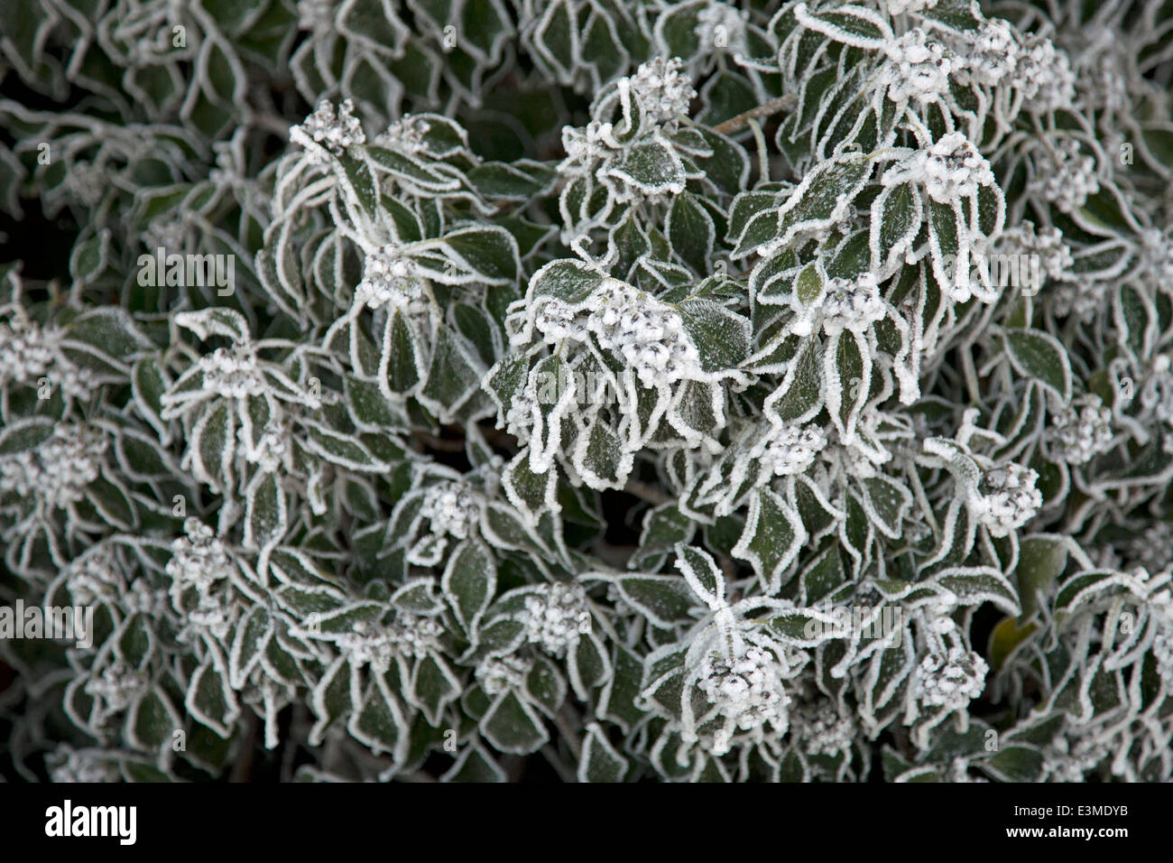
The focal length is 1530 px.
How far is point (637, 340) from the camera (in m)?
0.699
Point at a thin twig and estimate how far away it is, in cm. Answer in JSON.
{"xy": [755, 114], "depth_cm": 81.9}
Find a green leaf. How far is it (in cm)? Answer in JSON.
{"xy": [1040, 359], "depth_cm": 82.8}
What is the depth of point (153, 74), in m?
0.943
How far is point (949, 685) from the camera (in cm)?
77.0
